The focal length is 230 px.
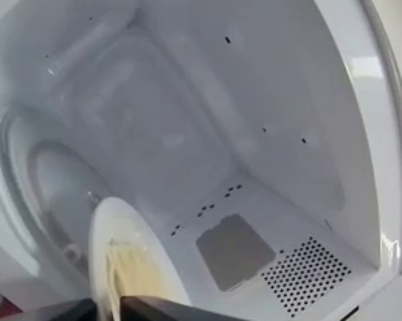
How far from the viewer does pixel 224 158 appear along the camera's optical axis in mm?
395

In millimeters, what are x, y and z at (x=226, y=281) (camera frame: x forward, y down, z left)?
(246, 128, -34)

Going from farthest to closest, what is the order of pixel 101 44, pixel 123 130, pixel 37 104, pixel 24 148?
1. pixel 123 130
2. pixel 101 44
3. pixel 37 104
4. pixel 24 148

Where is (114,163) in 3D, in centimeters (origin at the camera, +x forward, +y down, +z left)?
(33.7, 0.3, 12.8)

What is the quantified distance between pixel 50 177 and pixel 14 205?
0.056 meters

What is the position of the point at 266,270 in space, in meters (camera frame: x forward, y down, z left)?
(0.236, 0.108, -0.071)

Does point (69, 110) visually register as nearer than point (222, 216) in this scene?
Yes

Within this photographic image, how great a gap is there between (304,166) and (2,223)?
264mm

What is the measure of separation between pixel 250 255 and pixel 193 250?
0.271 ft

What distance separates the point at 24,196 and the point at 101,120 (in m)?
0.228

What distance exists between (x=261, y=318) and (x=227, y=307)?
0.122 feet

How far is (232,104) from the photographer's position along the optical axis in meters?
0.300

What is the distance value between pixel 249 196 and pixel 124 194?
18.4cm

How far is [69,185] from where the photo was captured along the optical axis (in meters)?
0.176

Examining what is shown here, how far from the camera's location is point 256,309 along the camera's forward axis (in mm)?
204

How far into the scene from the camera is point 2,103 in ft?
0.462

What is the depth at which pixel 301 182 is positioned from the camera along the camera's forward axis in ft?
0.874

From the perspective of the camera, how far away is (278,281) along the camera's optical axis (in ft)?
0.721

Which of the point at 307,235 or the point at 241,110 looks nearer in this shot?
the point at 307,235

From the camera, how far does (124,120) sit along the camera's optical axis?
0.327m

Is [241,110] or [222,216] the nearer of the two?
[241,110]

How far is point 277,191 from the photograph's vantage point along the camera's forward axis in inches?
12.69

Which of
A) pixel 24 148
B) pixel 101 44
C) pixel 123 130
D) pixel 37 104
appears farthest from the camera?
pixel 123 130
